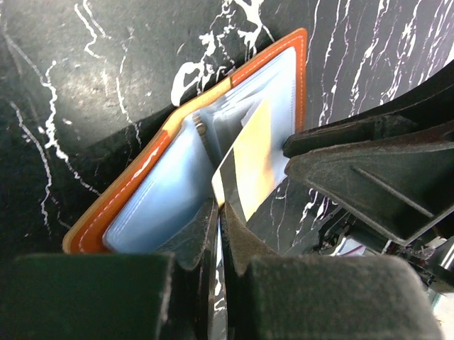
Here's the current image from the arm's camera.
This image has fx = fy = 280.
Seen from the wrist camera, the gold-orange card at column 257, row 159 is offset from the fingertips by 0.02 m to the right.
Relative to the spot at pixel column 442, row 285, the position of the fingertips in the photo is higher.
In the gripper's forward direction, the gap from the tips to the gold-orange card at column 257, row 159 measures 0.03 m.
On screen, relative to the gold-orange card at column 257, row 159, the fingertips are lower.
